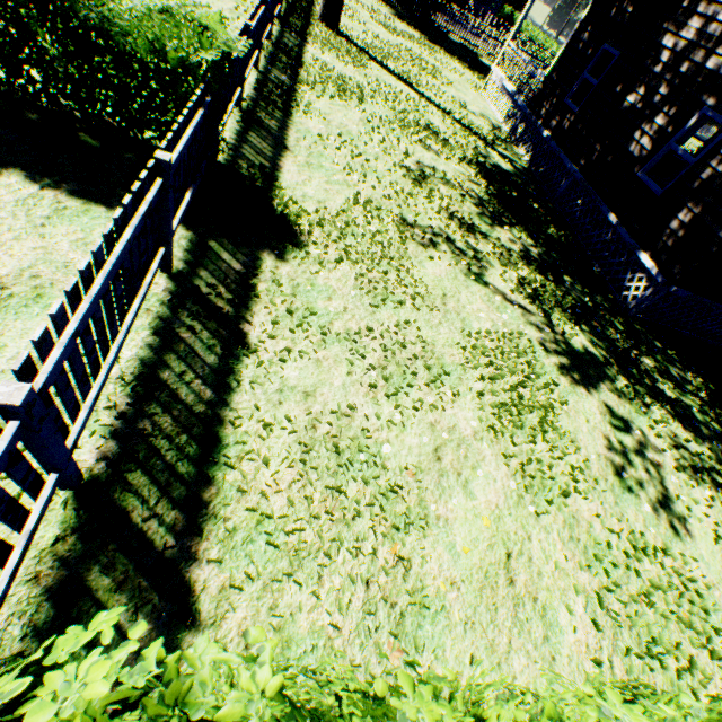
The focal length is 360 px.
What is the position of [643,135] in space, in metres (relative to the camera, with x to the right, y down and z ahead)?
(7.12, -5.67, 9.10)

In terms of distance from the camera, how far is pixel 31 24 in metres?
4.00

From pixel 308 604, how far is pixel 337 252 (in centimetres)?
469

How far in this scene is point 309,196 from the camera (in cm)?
641

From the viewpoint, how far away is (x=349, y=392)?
4.28 meters

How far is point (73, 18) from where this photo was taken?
3930 mm

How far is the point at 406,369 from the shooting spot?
4.86 metres

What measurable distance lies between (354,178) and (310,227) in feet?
8.02

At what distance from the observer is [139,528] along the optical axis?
9.13 ft

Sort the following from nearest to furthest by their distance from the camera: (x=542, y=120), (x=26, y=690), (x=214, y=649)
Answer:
(x=214, y=649) → (x=26, y=690) → (x=542, y=120)

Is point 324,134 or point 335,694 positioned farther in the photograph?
point 324,134

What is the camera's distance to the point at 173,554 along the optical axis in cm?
277

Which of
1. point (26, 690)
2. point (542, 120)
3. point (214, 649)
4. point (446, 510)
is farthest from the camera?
point (542, 120)

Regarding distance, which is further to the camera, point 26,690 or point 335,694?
point 335,694

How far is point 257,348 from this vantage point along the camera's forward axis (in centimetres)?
406

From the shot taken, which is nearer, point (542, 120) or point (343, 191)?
point (343, 191)

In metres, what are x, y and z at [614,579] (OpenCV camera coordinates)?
(2.93, 2.52, 4.17)

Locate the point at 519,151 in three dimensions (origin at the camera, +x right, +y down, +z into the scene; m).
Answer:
(6.09, -8.03, 13.86)

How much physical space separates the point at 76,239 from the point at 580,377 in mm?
7621

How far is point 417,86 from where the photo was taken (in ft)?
44.7

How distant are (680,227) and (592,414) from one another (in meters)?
5.33

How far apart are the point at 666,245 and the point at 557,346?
4177mm

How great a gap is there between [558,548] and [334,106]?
34.7 ft
